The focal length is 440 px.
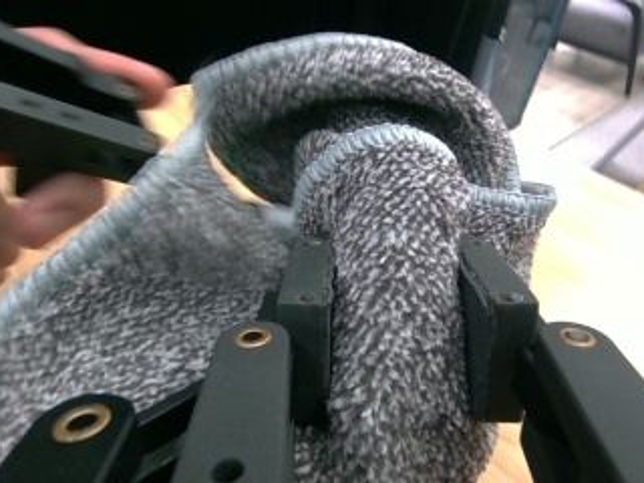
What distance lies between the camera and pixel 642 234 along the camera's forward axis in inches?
14.33

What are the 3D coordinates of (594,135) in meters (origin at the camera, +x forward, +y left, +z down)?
(1.980, -1.298, -0.503)

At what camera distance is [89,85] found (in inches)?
5.88

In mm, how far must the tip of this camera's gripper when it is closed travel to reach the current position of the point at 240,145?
51

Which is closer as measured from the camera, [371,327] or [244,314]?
[371,327]

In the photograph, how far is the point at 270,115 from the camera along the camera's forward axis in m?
0.114

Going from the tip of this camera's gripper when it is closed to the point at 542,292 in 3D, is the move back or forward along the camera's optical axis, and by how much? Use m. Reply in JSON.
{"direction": "forward", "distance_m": 0.186}

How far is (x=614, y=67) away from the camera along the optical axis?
9.735ft

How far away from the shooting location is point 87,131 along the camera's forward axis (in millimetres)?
136

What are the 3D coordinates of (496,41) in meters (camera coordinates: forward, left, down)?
(1.320, -0.544, -0.624)

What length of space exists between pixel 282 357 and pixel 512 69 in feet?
6.139

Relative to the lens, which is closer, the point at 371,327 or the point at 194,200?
the point at 371,327

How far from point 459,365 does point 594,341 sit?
22 millimetres

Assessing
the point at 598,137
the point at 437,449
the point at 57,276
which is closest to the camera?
the point at 437,449

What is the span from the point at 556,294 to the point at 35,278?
0.996 feet

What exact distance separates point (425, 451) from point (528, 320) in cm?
2.8

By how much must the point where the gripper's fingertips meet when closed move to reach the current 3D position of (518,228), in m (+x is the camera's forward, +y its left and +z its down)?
(0.000, -0.035, -0.010)

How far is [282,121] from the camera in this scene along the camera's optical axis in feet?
0.379

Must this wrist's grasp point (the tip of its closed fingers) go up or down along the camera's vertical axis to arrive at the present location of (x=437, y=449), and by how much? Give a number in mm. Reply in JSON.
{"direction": "down", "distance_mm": 29}

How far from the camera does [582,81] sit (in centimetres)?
263.0

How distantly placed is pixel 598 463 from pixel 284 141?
0.100 m

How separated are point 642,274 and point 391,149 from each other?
1.085ft

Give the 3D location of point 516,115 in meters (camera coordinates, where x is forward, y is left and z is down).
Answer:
(1.779, -0.818, -0.529)

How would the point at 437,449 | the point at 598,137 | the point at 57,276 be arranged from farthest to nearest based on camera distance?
1. the point at 598,137
2. the point at 57,276
3. the point at 437,449

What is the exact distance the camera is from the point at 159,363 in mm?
93

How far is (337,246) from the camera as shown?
8.9cm

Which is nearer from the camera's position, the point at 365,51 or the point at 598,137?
the point at 365,51
